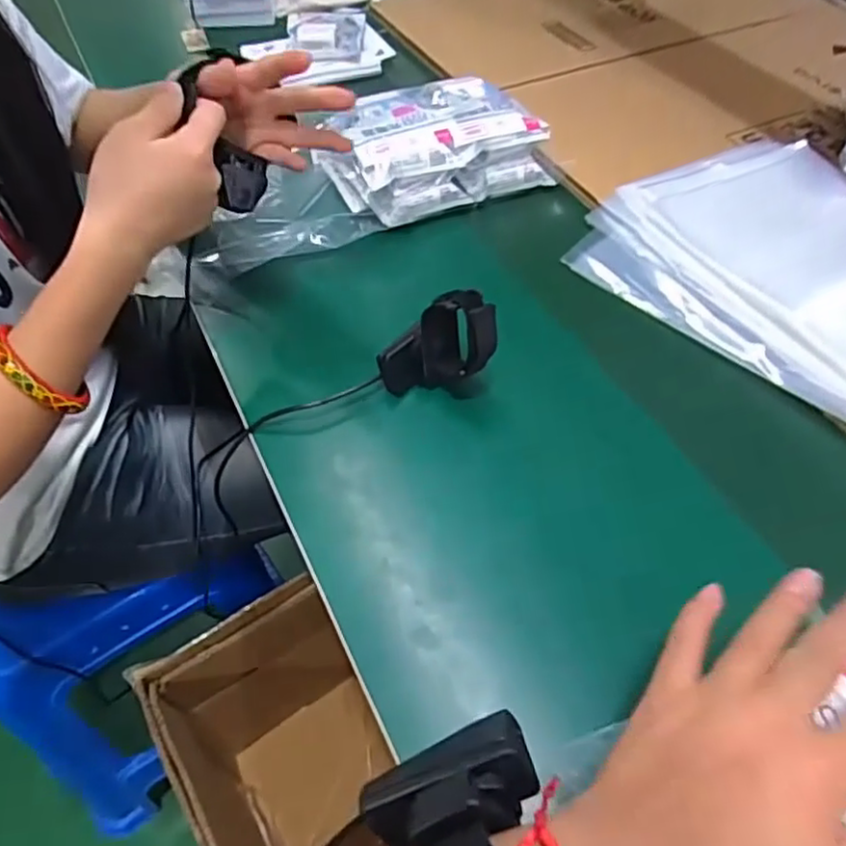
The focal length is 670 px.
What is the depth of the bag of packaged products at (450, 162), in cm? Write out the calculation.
Endpoints: (327, 176), (541, 119)
Real span ~ 20.9 cm
Span in pixels = sqrt((541 - 327)**2 + (176 - 119)**2) = 221 px
Depth = focal length * real span / span in pixels = 670 * 20.9 / 221 = 63.4 cm
